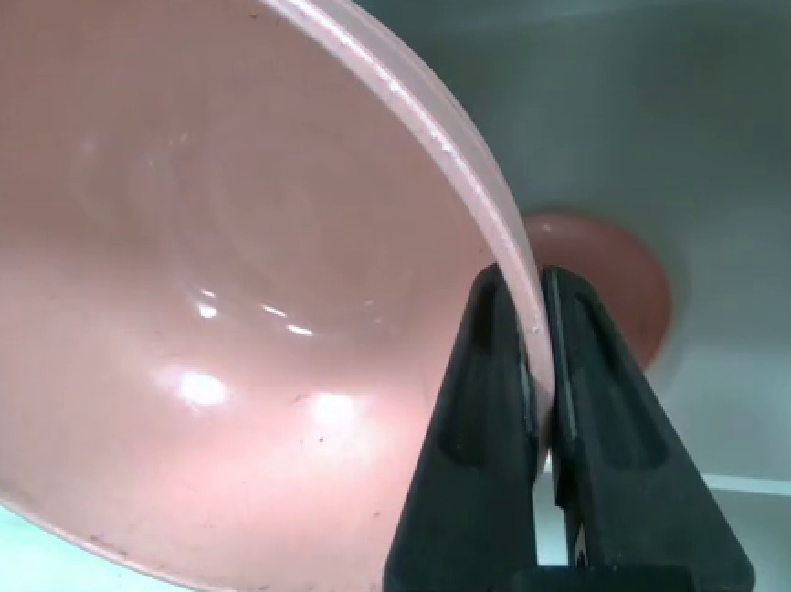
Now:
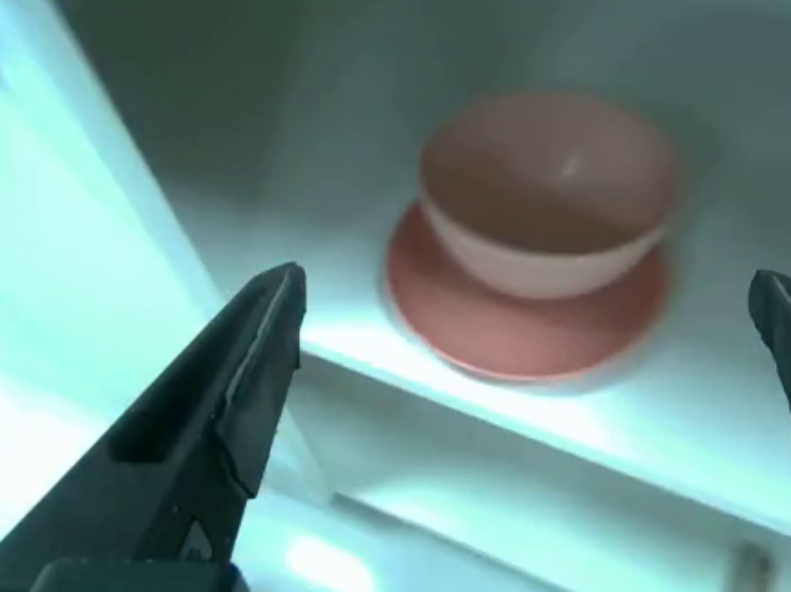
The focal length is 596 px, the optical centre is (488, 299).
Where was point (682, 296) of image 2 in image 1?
[698, 297]
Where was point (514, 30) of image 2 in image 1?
[470, 93]
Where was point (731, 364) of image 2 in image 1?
[765, 350]
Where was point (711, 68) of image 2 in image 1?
[664, 69]
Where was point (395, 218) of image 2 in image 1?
hidden
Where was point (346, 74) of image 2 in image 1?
hidden
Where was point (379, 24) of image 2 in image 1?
hidden
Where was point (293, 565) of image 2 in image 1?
out of view
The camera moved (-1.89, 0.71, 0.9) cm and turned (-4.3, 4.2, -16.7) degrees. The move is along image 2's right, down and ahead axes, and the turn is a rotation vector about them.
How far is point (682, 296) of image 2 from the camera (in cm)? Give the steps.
Match in image 1: (698, 297)
Lens distortion: small
Without the rotation = (698, 297) rotated by (4.3, -4.2, 16.7) degrees = (649, 306)
Shift in x = 649 - 682 = -33 px
Pixels from centre = 649 - 488 = 161 px
Depth = (focal length * move right - pixels from centre * move ahead) / shift = (596 * (-1.89) - 161 * 0.9) / (-33) = (-1126.44 - 144.9) / (-33) = -1271.34 / (-33) = 38.5 cm
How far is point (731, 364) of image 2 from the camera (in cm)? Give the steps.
Match in image 1: (765, 350)
Lens distortion: small
Without the rotation = (765, 350) rotated by (4.3, -4.2, 16.7) degrees = (693, 373)
Shift in x = 693 - 731 = -38 px
Pixels from centre = 693 - 488 = 205 px
Depth = (focal length * move right - pixels from centre * move ahead) / shift = (596 * (-1.89) - 205 * 0.9) / (-38) = (-1126.44 - 184.5) / (-38) = -1310.94 / (-38) = 34.5 cm
